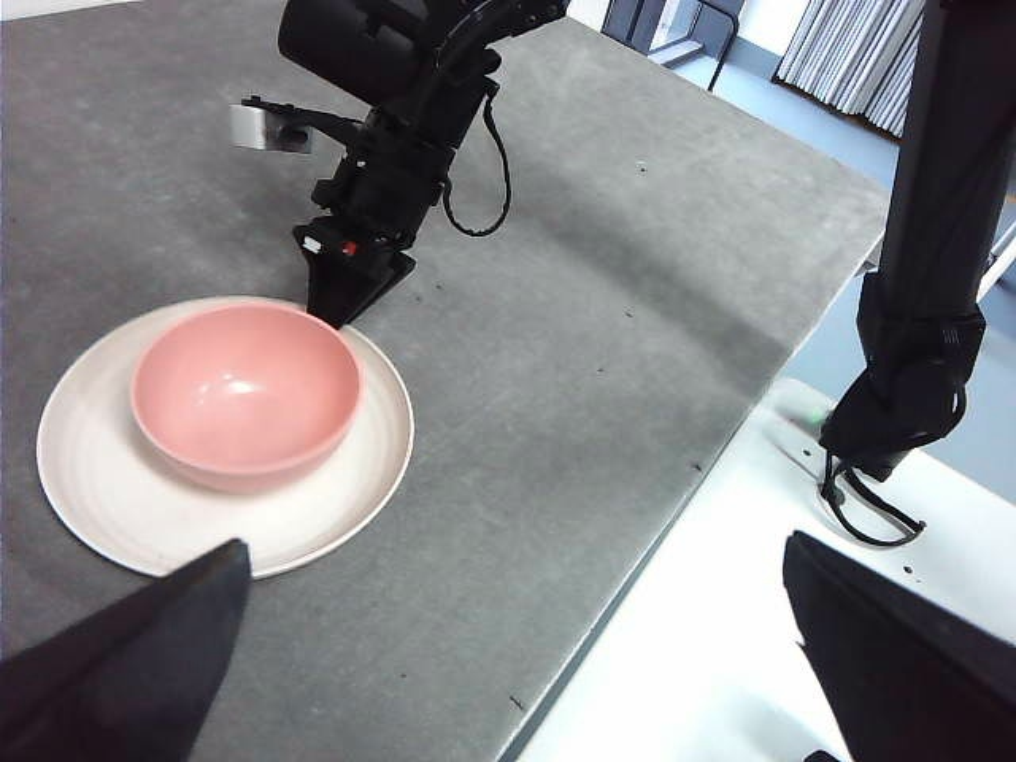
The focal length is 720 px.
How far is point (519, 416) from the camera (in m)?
0.517
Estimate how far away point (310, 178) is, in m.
0.658
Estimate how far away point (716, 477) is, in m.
0.521
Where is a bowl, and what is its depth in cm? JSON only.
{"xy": [248, 396], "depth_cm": 46.7}
